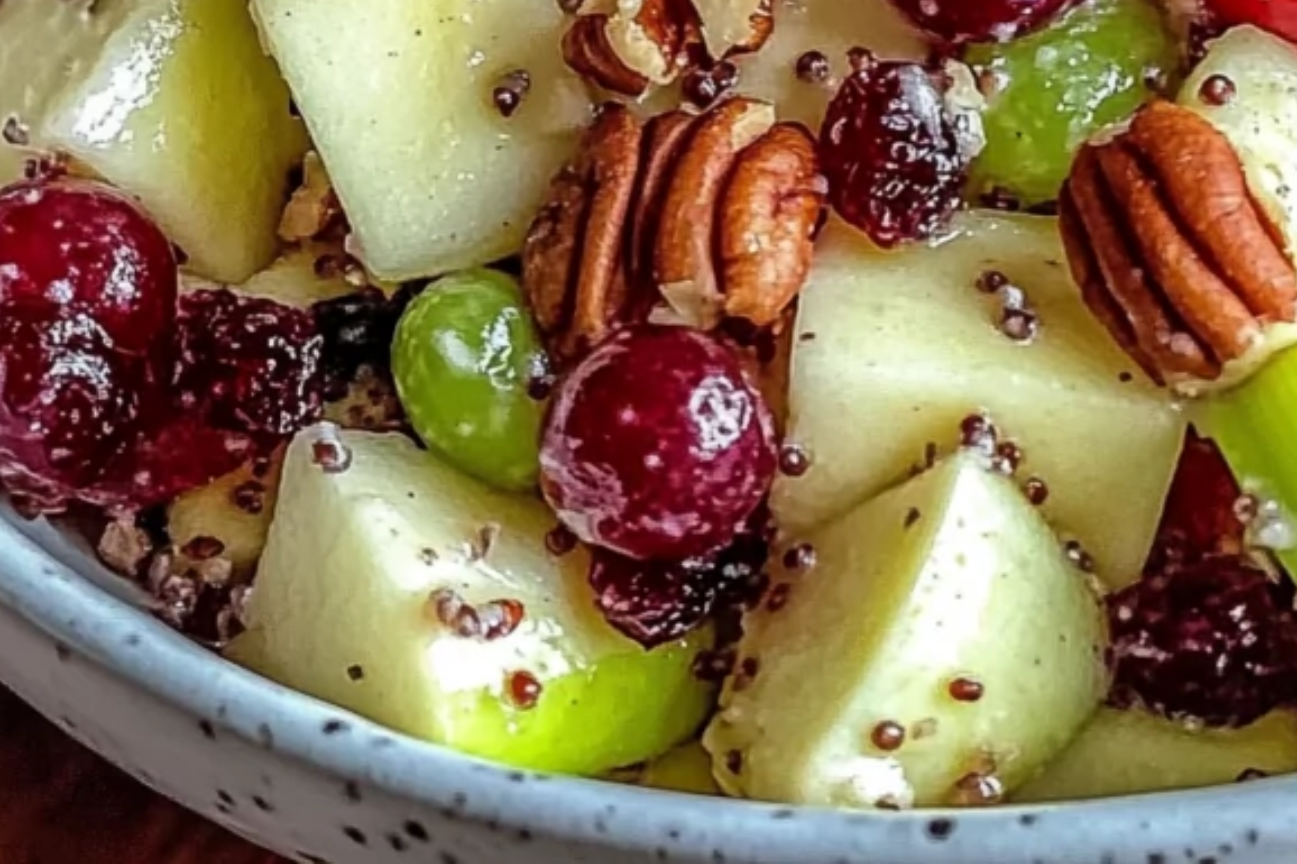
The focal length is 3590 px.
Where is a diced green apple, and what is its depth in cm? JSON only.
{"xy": [409, 600], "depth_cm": 23.9}
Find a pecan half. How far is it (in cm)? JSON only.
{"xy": [674, 223], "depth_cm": 24.7}
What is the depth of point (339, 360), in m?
0.262
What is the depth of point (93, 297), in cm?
25.9
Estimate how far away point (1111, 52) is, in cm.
26.0
